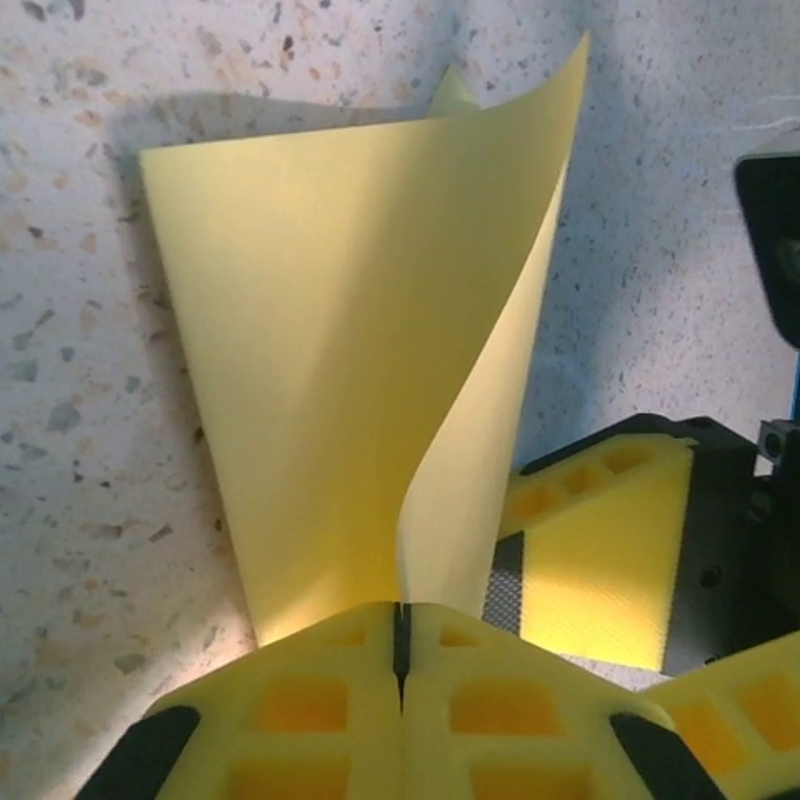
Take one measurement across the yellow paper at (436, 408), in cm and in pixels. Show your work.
Physical size: about 8.5 cm
Endpoints: (368, 127), (483, 599)
Size in the image = sqrt((483 - 368)^2 + (599 - 127)^2) = 486 px
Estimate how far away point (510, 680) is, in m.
0.069
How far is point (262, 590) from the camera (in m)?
0.102
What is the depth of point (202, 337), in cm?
8.6
